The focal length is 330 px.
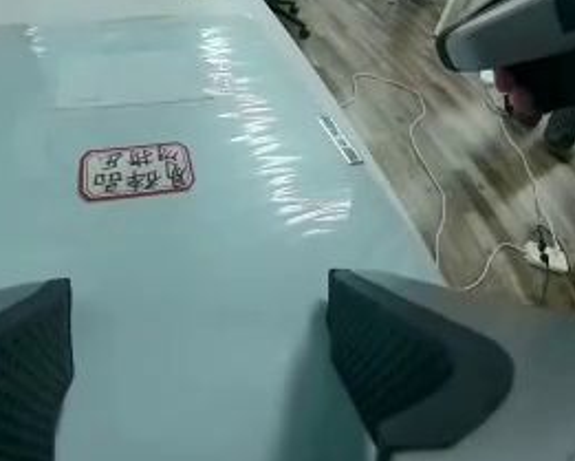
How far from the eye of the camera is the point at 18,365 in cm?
5.9

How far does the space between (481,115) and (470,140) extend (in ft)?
1.002

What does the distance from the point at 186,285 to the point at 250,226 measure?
5.2cm

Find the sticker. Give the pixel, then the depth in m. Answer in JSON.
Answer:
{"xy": [139, 173], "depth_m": 0.194}

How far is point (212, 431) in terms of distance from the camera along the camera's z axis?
0.138 metres

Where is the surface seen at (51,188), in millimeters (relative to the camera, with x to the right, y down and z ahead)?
(-141, -18, 170)

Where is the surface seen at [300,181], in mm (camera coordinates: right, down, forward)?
(9, -32, 226)

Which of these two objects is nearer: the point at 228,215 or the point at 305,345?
the point at 305,345

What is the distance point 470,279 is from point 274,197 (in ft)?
3.896

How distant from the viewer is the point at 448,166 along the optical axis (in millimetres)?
1464

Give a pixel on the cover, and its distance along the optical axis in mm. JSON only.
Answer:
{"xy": [153, 93], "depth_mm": 239}

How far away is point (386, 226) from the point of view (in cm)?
22.5

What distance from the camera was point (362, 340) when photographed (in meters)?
0.101

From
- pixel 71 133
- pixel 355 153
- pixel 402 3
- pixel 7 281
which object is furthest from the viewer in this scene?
pixel 402 3

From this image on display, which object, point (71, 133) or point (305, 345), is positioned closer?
point (305, 345)

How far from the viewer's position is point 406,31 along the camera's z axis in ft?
7.179

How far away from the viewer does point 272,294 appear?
7.05 inches

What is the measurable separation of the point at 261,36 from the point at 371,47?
6.276 feet

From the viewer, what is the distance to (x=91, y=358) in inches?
5.36
